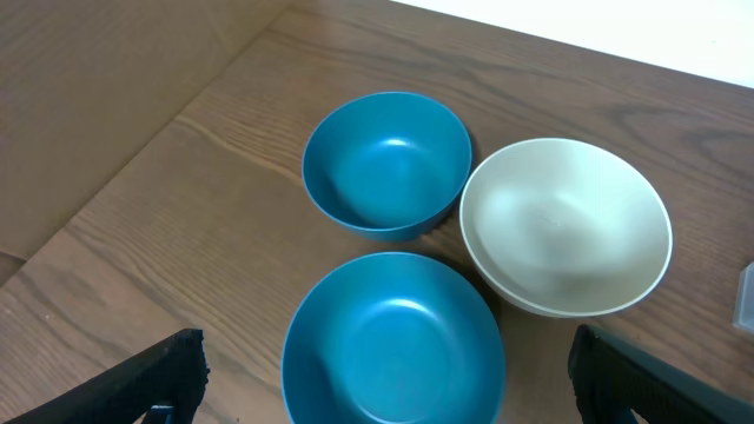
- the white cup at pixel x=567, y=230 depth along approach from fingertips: 10.5 in
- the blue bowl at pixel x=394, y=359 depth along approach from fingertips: 6.9 in
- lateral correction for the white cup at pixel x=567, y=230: right
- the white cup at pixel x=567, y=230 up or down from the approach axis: down
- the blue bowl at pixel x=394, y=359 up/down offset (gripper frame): down 7.6 in
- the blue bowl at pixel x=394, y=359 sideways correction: right 0.5 in
